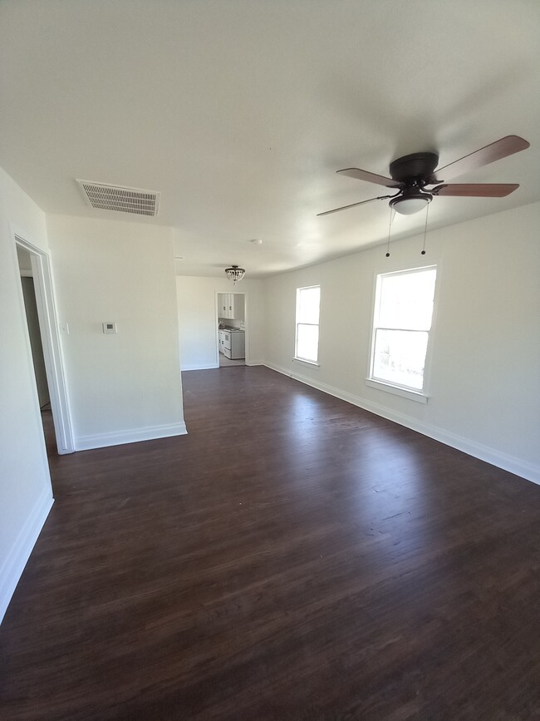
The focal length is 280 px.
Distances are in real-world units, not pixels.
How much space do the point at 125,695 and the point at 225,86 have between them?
8.49ft

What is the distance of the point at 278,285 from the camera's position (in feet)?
22.8

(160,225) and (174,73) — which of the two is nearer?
(174,73)

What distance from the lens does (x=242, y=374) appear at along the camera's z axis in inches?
269

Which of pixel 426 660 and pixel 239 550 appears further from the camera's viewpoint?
pixel 239 550

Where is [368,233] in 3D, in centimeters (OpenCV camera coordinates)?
(119, -154, 335)

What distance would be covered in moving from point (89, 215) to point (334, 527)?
3644mm

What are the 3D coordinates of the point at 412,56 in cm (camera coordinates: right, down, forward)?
(56, -120, 109)

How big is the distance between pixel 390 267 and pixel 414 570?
3540mm

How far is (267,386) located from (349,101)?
4.88 metres

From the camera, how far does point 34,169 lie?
187cm

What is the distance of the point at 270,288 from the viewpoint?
7.38 metres

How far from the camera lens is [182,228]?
126 inches

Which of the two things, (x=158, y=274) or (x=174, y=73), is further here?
(x=158, y=274)

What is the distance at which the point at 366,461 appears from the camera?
9.59 feet

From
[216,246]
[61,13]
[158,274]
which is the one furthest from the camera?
[216,246]

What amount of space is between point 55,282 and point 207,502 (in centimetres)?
268

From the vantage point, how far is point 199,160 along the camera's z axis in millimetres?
1799

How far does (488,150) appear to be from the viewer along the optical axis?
131 centimetres

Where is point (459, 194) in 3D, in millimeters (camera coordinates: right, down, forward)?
(1225, -1072, 1780)

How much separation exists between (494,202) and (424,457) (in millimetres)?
2558

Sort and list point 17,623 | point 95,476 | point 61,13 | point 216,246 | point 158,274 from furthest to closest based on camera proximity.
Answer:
point 216,246 > point 158,274 > point 95,476 > point 17,623 > point 61,13

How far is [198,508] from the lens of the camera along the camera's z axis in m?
2.22
